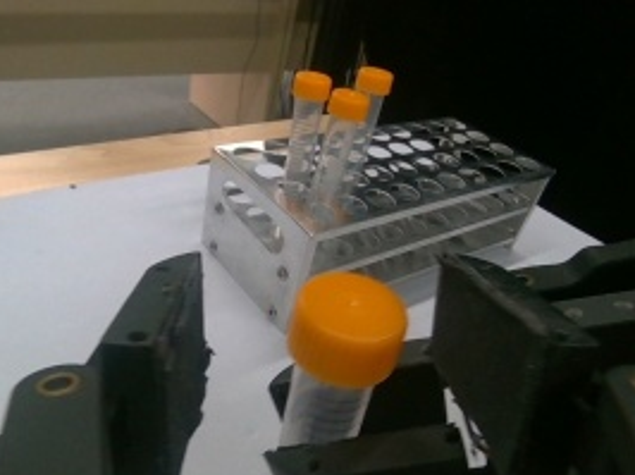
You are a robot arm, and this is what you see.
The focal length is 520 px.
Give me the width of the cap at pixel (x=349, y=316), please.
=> 2 cm
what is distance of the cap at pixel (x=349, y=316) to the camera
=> 9 cm
